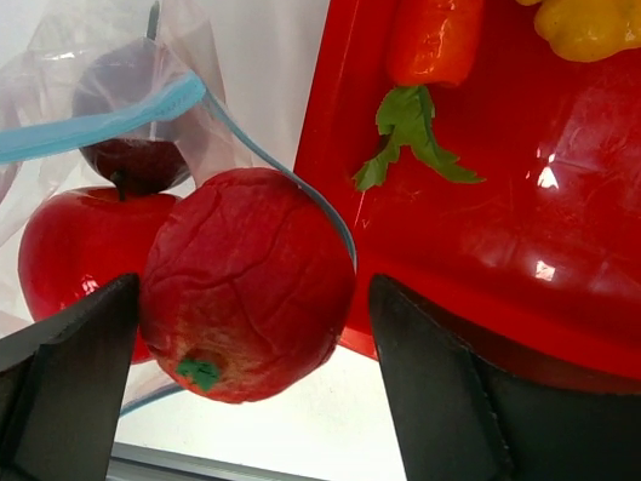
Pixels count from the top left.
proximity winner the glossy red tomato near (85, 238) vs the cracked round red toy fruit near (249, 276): the cracked round red toy fruit
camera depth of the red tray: 25.3 cm
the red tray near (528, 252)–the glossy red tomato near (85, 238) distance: 22.4 cm
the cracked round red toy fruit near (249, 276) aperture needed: 6.1 cm
